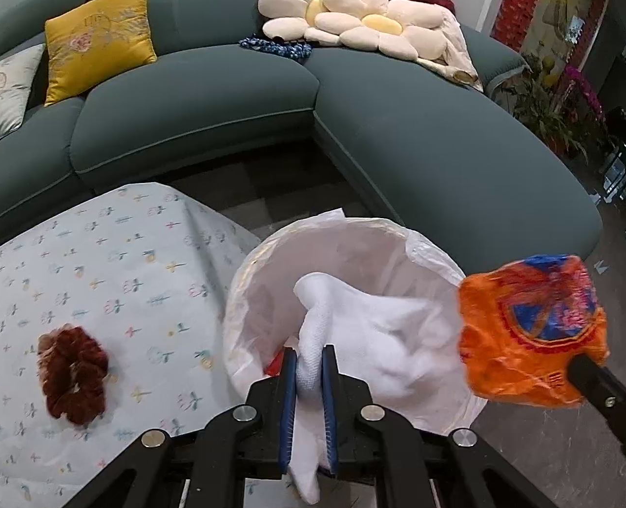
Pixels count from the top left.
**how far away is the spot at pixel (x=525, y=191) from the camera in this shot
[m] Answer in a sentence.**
The spot at pixel (x=525, y=191) has a depth from the camera of 0.550 m.

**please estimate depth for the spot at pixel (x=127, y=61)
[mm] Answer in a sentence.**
Relative to the camera, the spot at pixel (x=127, y=61) sits at a depth of 691 mm.

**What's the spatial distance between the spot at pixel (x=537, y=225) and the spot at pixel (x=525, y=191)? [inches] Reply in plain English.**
Straight-line distance, the spot at pixel (x=537, y=225) to the spot at pixel (x=525, y=191): 3.7 in.

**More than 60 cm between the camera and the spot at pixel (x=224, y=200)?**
Yes

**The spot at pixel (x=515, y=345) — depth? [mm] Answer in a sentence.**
The distance between the lens and the spot at pixel (x=515, y=345) is 125 mm.

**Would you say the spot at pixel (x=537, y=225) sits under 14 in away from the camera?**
No

